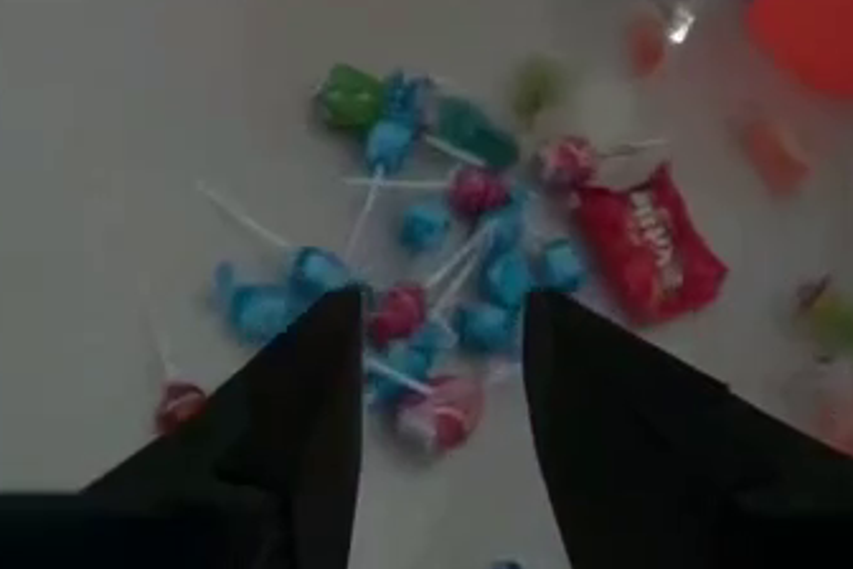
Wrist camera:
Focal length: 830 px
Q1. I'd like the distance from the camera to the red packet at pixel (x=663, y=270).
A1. About 38.7 cm.

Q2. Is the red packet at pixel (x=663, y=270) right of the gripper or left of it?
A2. Right.

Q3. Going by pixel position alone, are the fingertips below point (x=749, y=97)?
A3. Yes.

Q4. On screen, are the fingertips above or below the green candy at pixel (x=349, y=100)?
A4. Below.

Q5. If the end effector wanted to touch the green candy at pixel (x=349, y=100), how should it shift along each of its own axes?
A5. Left by 2.2 cm, down by 3.4 cm, forward by 26.3 cm.

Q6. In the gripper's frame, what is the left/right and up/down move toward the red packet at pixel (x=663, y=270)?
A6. Right by 12.6 cm, down by 11.3 cm.

